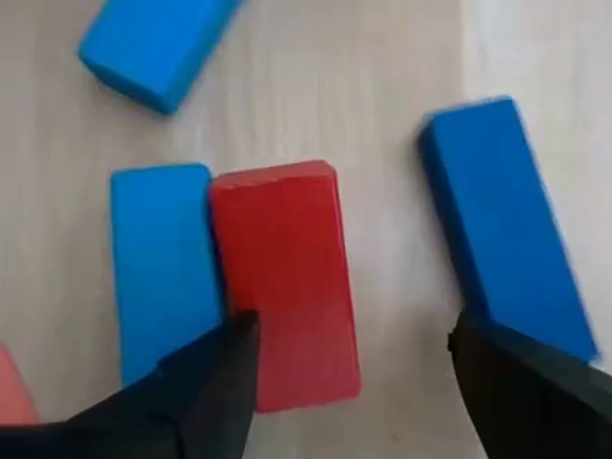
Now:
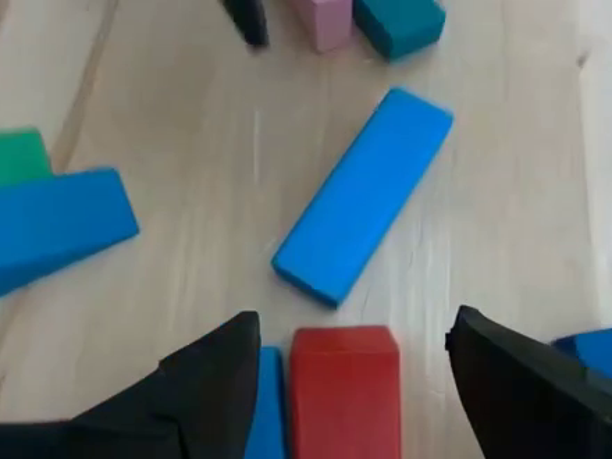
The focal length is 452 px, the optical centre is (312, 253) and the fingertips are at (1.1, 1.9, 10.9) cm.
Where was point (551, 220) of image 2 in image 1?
out of view
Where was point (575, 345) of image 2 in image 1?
[434, 131]
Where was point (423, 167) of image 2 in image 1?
out of view
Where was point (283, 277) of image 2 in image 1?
[98, 74]
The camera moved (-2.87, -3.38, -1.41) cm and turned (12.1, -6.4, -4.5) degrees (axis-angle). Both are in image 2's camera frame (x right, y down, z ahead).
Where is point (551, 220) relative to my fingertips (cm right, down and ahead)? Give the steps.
In image 1: out of view, so can't triangulate
Estimated depth ≈ 15.4 cm
Right of the camera = (x - centre x) * depth / focal length = (551 - 312) * 15.4 / 452 = 8.1 cm
Down from the camera = (y - centre y) * depth / focal length = (220 - 253) * 15.4 / 452 = -1.1 cm
From the fingertips = (right, down, depth) - fingertips = (8.1, -1.1, 15.4) - (1.1, 1.9, 10.9) = (7.0, -3.0, 4.5) cm
Between the fingers? no
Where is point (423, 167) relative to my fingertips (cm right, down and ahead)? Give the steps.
In image 1: out of view, so can't triangulate
Estimated depth ≈ 14.6 cm
Right of the camera = (x - centre x) * depth / focal length = (423 - 312) * 14.6 / 452 = 3.6 cm
Down from the camera = (y - centre y) * depth / focal length = (167 - 253) * 14.6 / 452 = -2.8 cm
From the fingertips = (right, down, depth) - fingertips = (3.6, -2.8, 14.6) - (1.1, 1.9, 10.9) = (2.5, -4.7, 3.7) cm
Between the fingers? no
